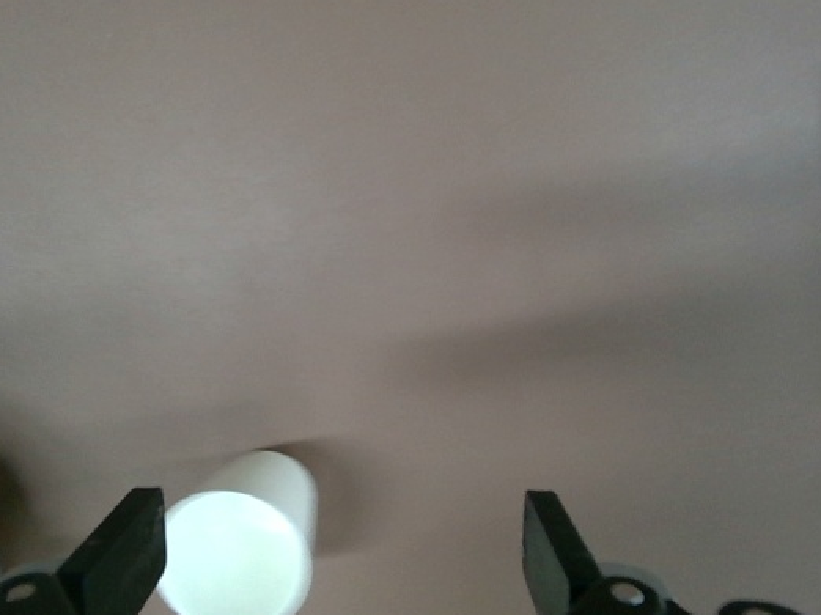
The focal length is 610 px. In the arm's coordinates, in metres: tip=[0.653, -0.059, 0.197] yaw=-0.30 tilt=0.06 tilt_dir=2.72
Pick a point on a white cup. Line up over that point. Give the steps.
White cup: at (244, 560)
Where the gripper would land: (385, 368)
Gap right in the picture ≈ -0.068 m
Gap up in the picture ≈ -0.079 m
Picture right, in the arm's axes = (cos(yaw), sin(yaw)) = (cos(-0.30), sin(-0.30)) = (0.955, -0.296)
Picture up, in the arm's axes = (-sin(yaw), cos(yaw)) = (0.296, 0.955)
Move = gap right × picture right + gap up × picture up = -0.068 × (0.955, -0.296) + (-0.079) × (0.296, 0.955) = (-0.088, -0.055) m
Target = tip + move = (0.653, -0.059) + (-0.088, -0.055) = (0.565, -0.114) m
Length of the move = √((-0.088)² + (-0.055)²) = 0.104 m
Lined up to begin with (within 0.02 m)? 0.104 ≥ 0.02, so no
